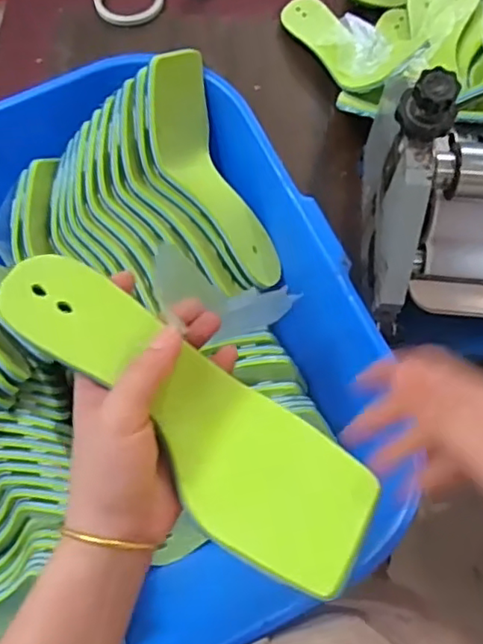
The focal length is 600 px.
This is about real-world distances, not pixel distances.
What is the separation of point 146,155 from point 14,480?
32.6 centimetres

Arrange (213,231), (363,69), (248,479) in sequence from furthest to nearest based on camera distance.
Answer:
(363,69)
(213,231)
(248,479)

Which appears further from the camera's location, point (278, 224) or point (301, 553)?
point (278, 224)

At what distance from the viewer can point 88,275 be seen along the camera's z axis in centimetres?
33.0

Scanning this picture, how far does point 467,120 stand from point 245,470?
16.94 inches

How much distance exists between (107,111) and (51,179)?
0.092m

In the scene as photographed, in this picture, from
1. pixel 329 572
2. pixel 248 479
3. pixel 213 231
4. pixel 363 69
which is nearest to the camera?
pixel 329 572

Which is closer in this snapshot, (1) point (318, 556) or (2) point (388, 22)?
(1) point (318, 556)

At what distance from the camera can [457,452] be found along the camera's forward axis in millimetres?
301

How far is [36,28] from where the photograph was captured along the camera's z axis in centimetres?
79.8

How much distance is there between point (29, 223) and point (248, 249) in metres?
0.215

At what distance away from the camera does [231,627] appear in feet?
1.516

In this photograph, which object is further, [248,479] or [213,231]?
[213,231]

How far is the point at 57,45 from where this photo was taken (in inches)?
31.12

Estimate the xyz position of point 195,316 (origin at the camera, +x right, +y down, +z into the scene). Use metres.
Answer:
(-0.027, -0.003, 0.352)

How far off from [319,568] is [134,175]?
15.14 inches

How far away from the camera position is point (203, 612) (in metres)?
0.492

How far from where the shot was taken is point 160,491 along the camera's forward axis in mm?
314

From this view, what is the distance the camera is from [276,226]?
22.48 inches

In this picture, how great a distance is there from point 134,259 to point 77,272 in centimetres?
23.3

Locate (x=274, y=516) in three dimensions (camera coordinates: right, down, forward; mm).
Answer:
(17, 100, 308)

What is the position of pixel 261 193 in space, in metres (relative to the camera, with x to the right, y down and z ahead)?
(0.019, -0.123, 0.570)

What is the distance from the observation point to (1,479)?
56.1 cm
